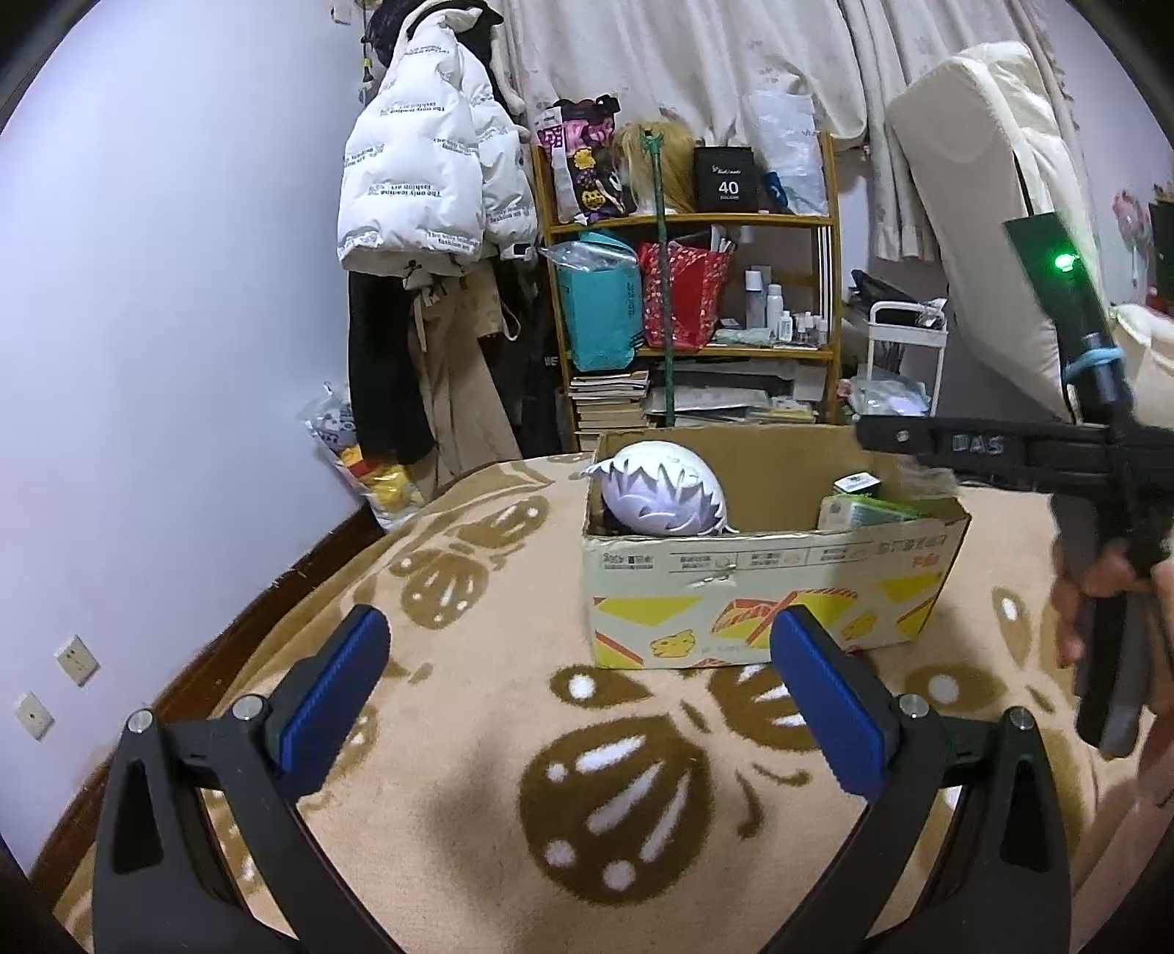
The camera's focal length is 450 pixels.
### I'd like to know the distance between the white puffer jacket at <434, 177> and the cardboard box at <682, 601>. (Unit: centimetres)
81.0 centimetres

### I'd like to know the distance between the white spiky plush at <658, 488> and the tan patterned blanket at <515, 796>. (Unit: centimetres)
19.0 centimetres

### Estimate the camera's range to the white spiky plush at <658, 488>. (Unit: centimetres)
20.6 centimetres

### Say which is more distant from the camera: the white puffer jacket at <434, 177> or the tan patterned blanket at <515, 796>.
the white puffer jacket

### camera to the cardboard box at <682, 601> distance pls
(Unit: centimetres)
24.1 centimetres

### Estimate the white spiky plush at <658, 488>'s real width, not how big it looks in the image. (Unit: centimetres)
5.9 centimetres

